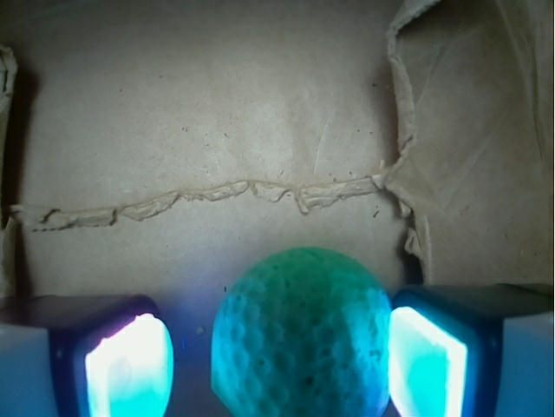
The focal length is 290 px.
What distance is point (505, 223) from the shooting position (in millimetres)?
78

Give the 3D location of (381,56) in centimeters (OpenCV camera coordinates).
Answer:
(3.4, -4.5, 7.9)

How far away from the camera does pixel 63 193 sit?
0.072 metres

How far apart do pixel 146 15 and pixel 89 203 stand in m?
0.055

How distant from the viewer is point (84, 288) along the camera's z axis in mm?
71

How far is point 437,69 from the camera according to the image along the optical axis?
7.4 cm

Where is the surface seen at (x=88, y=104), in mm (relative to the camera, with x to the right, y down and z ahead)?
(-47, -29, 75)

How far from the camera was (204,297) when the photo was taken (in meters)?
0.074

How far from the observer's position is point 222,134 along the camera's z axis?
0.077 m

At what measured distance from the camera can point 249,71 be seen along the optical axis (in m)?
0.078

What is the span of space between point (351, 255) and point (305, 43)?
0.061m

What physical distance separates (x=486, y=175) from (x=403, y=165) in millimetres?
27

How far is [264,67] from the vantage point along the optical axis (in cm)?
7.9

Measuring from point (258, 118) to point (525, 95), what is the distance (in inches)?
3.26

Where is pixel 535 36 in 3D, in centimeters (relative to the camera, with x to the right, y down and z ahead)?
(8.4, -5.4, 7.5)

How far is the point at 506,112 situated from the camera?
0.257 feet

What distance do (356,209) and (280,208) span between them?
0.021 metres

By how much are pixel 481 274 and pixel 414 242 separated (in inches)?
0.93
